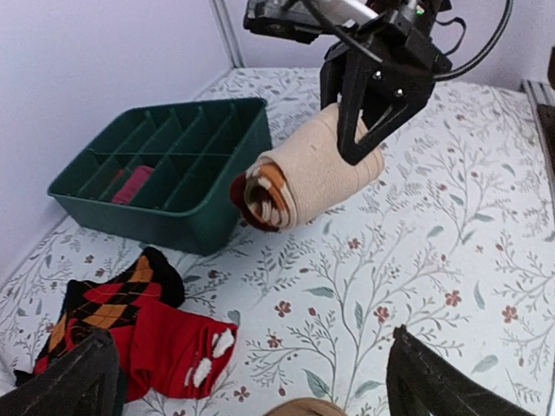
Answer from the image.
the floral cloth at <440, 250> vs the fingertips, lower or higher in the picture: higher
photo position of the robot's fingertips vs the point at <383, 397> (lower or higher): higher
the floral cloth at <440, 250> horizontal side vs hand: right
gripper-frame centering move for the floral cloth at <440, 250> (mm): 200 to the right, then 96 down
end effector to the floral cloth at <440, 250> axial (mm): 179
